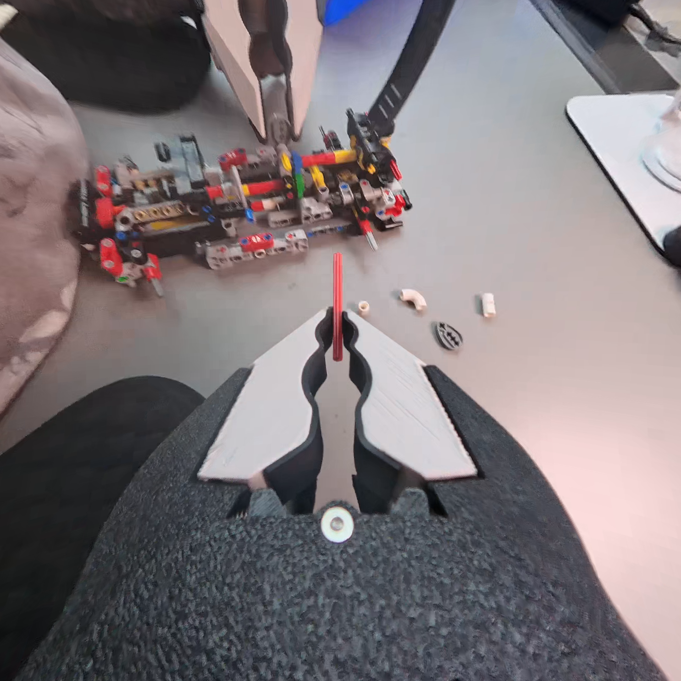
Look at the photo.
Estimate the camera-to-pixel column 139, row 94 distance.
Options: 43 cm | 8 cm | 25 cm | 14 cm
25 cm
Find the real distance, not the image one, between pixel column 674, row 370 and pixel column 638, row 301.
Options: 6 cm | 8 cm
6 cm
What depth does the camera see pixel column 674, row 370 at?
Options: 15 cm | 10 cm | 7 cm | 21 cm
21 cm
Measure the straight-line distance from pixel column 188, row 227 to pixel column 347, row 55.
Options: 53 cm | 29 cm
29 cm
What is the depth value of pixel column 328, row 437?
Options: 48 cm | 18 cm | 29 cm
18 cm
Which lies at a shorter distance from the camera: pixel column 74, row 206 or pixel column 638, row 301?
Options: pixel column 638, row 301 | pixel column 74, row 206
pixel column 74, row 206
